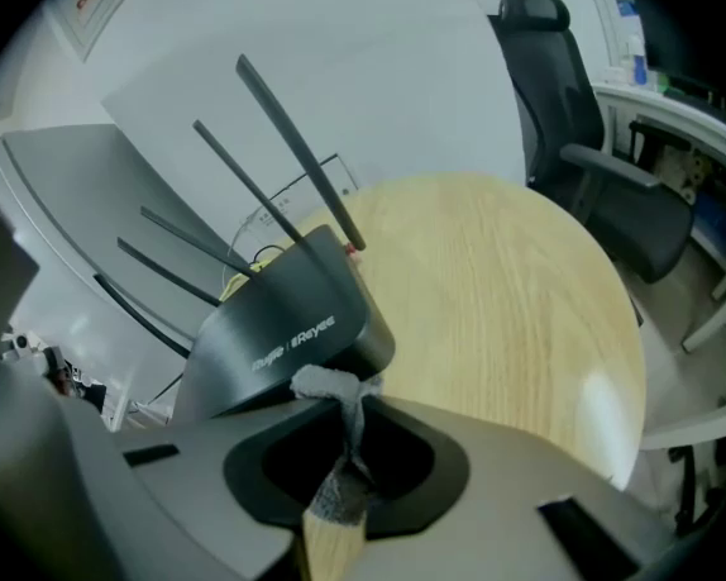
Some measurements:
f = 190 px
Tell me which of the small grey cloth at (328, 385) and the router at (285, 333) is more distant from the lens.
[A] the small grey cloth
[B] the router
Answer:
[B]
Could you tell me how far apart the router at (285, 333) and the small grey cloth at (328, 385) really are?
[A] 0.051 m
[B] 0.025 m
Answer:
[A]
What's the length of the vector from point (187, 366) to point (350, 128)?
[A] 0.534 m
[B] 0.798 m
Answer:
[A]
